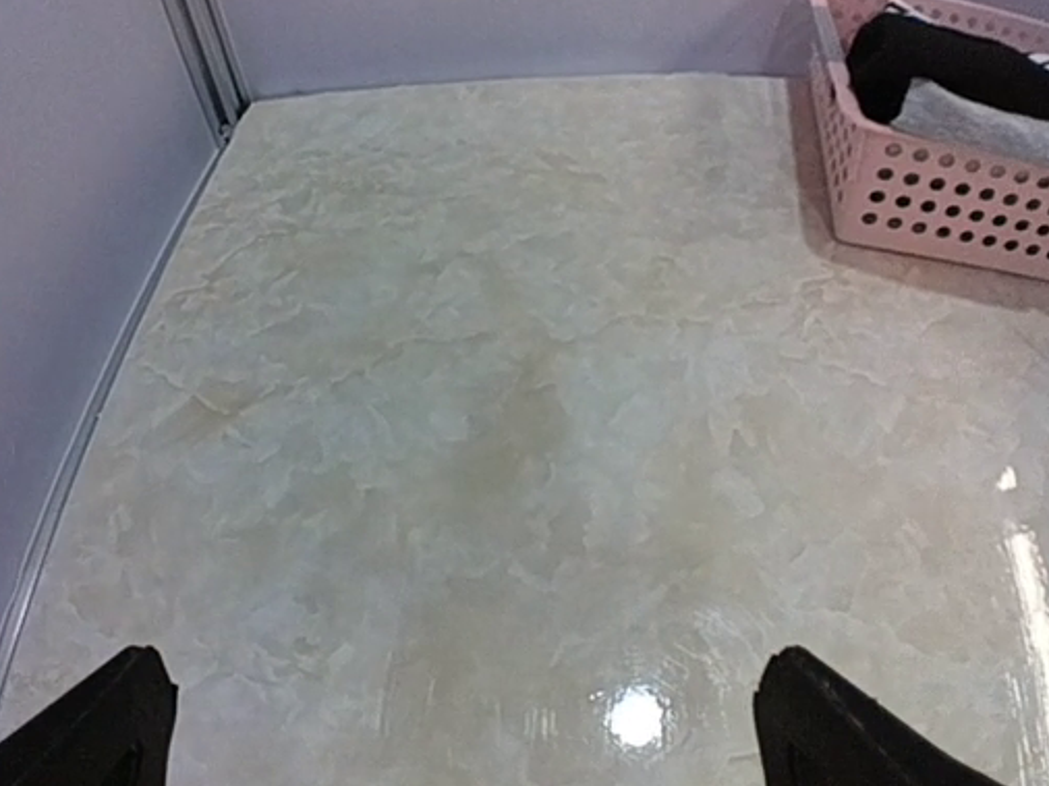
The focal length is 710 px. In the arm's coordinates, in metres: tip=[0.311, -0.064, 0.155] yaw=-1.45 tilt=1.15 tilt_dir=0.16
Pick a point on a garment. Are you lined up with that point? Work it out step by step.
Garment: pixel (933, 113)
Spot straight below the gripper: (509, 783)
Offset right in the picture: about 0.211 m
Offset up in the picture: about 0.227 m
Picture right, in the arm's axes = (cos(yaw), sin(yaw)) = (cos(-1.45), sin(-1.45)) = (0.121, -0.993)
Picture up, in the arm's axes = (-sin(yaw), cos(yaw)) = (0.993, 0.121)
Move = offset right * picture right + offset up * picture up = 0.211 * (0.121, -0.993) + 0.227 * (0.993, 0.121) = (0.251, -0.182) m
Goal = tip + move = (0.311, -0.064) + (0.251, -0.182) = (0.562, -0.246) m
Distance to move = sqrt(0.251^2 + (-0.182)^2) = 0.310 m
Lined up (within 0.02 m)? 0.310 >= 0.02, so no
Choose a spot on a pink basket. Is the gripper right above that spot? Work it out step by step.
Pink basket: pixel (915, 195)
Spot straight below the gripper: (509, 783)
Offset right in the picture: about 0.223 m
Offset up in the picture: about 0.233 m
Picture right, in the arm's axes = (cos(yaw), sin(yaw)) = (cos(-1.45), sin(-1.45)) = (0.121, -0.993)
Picture up, in the arm's axes = (-sin(yaw), cos(yaw)) = (0.993, 0.121)
Move = offset right * picture right + offset up * picture up = 0.223 * (0.121, -0.993) + 0.233 * (0.993, 0.121) = (0.258, -0.193) m
Goal = tip + move = (0.311, -0.064) + (0.258, -0.193) = (0.569, -0.257) m
Distance to move = sqrt(0.258^2 + (-0.193)^2) = 0.322 m
Lined up (within 0.02 m)? 0.322 >= 0.02, so no
